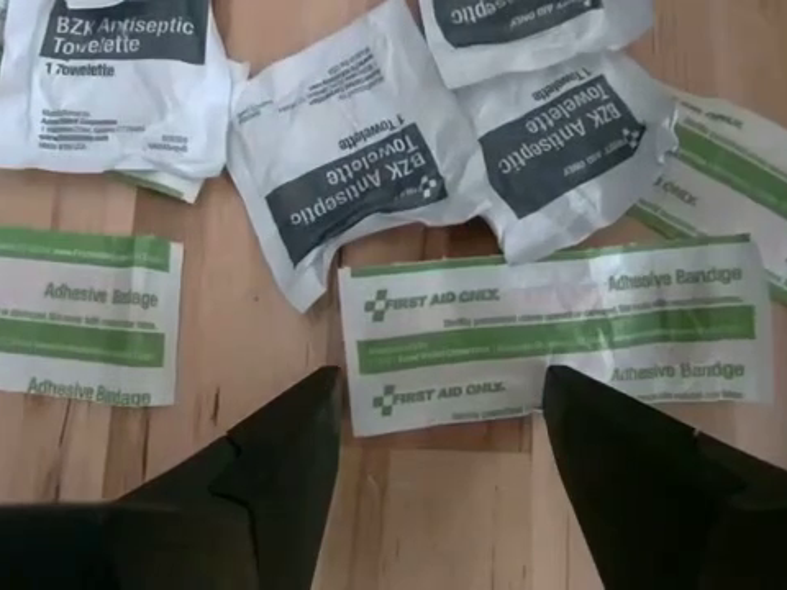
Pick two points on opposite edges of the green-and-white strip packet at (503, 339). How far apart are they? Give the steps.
Actual size ≈ 9.3 cm
Edge pixels: (347, 353), (770, 317)
Size in pixels = √((770 - 347)² + (353 - 317)²) = 425 px
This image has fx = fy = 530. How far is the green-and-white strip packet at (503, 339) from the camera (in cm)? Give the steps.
Distance = focal length · actual size / size in pixels = 530 · 9.3 / 425 = 11.6 cm
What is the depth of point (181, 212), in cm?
11.5
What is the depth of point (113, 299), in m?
0.111
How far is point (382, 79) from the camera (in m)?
0.118
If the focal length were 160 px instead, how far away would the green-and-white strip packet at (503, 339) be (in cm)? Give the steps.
Distance = focal length · actual size / size in pixels = 160 · 9.3 / 425 = 3.5 cm
